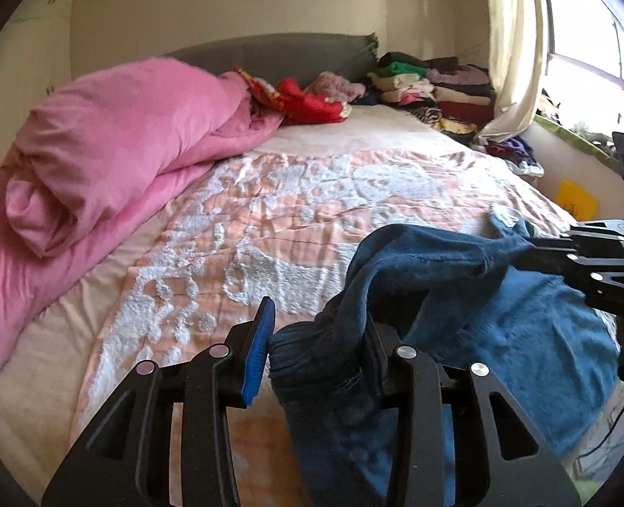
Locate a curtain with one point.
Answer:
[511,66]

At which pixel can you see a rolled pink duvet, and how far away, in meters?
[108, 148], 0.212 meters

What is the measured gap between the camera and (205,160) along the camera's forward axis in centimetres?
54.0

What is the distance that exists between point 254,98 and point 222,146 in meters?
0.602

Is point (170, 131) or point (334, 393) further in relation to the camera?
point (170, 131)

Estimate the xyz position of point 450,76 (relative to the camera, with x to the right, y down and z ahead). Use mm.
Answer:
(1030, -1287, 1295)

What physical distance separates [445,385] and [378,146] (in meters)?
0.747

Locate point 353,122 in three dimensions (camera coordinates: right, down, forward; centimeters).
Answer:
(18.5, -57.1, 98.7)

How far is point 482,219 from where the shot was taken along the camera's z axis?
37.2 cm

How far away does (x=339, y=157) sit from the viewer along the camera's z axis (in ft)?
1.724

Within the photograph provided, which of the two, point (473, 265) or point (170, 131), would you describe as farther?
point (170, 131)

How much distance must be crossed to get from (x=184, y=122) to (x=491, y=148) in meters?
1.708

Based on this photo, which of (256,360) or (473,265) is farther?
(473,265)

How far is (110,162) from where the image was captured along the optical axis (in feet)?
0.714

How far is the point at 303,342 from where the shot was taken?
0.112 metres

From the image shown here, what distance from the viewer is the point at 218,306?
9.80 inches

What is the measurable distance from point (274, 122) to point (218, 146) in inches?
15.61

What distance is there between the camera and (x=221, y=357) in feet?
0.236

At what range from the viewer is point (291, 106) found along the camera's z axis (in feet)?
2.893
